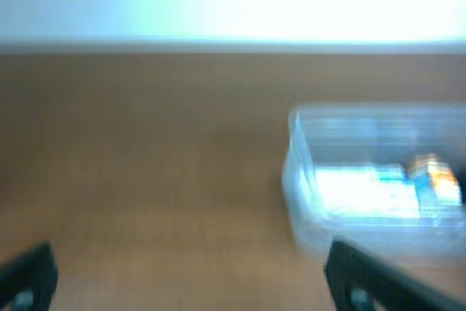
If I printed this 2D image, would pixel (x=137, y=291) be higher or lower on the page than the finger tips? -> Lower
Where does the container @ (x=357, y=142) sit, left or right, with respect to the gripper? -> Right
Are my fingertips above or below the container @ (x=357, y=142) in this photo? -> Below
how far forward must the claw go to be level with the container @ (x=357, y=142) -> ~9.2 inches
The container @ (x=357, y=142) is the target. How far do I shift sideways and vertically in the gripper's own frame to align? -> Right by 7.7 inches, down by 2.3 inches
